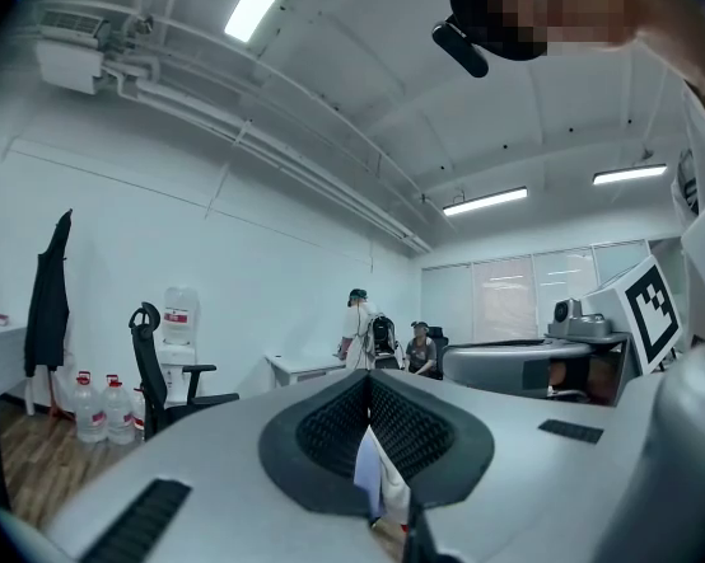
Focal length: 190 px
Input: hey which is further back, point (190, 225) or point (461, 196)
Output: Probably point (461, 196).
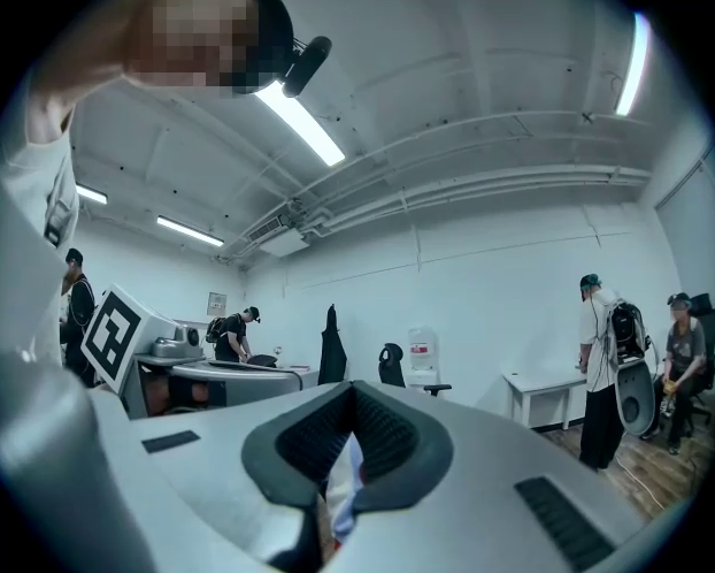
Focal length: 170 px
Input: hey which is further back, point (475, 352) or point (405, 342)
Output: Probably point (405, 342).
